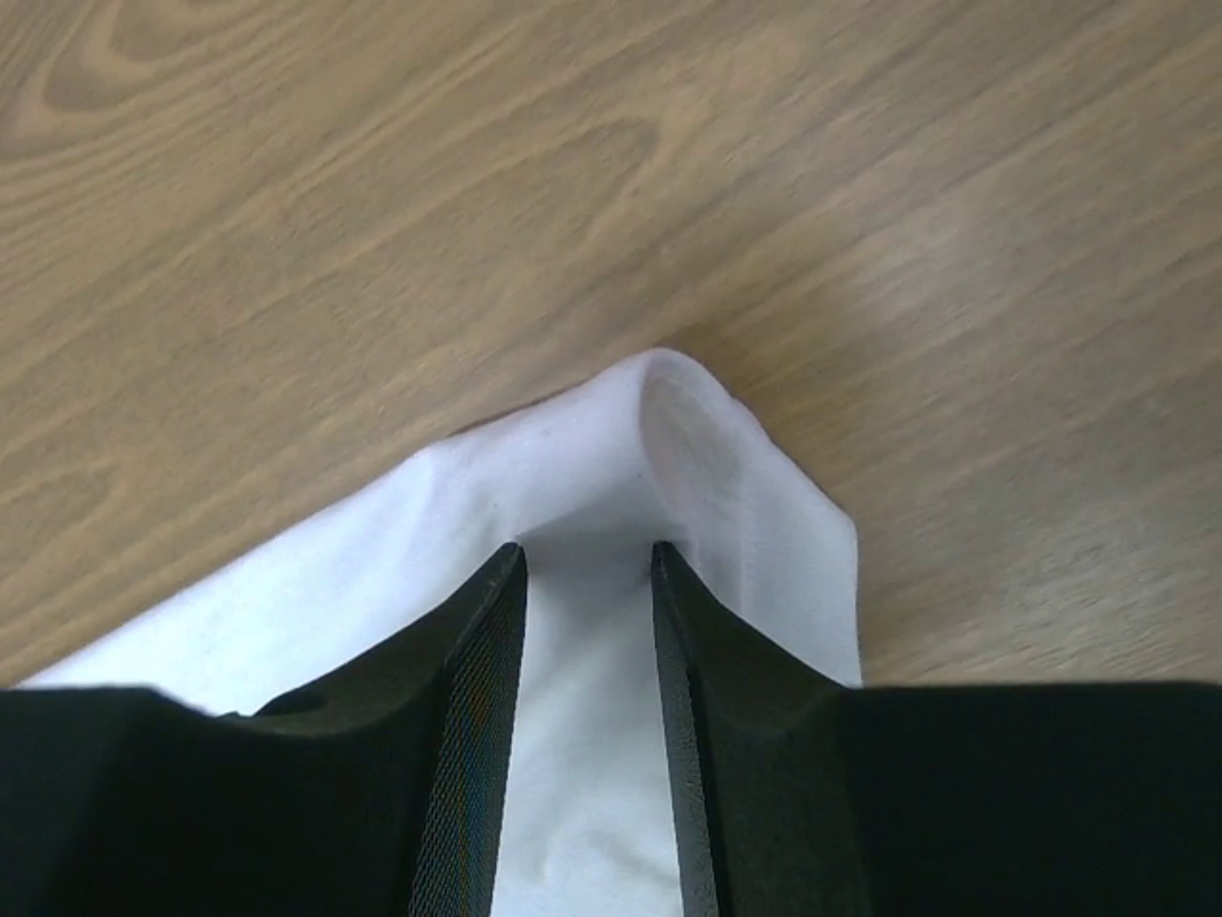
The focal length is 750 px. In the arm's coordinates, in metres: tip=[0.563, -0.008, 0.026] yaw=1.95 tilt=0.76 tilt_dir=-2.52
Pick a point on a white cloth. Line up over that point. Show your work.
White cloth: at (638, 457)
Where the gripper would land: (591, 555)
Error right in the picture ~ 0.011 m
Error up in the picture ~ 0.020 m
Picture right, in the arm's axes = (cos(yaw), sin(yaw)) = (cos(1.95), sin(1.95)) = (-0.370, 0.929)
Picture up, in the arm's axes = (-sin(yaw), cos(yaw)) = (-0.929, -0.370)
Move = error right * picture right + error up * picture up = 0.011 * (-0.370, 0.929) + 0.020 * (-0.929, -0.370) = (-0.023, 0.003) m
Goal = tip + move = (0.563, -0.008) + (-0.023, 0.003) = (0.540, -0.005) m
Length of the move = sqrt((-0.023)**2 + 0.003**2) = 0.023 m
Lined up before moving (within 0.02 m)? 0.023 >= 0.02, so no
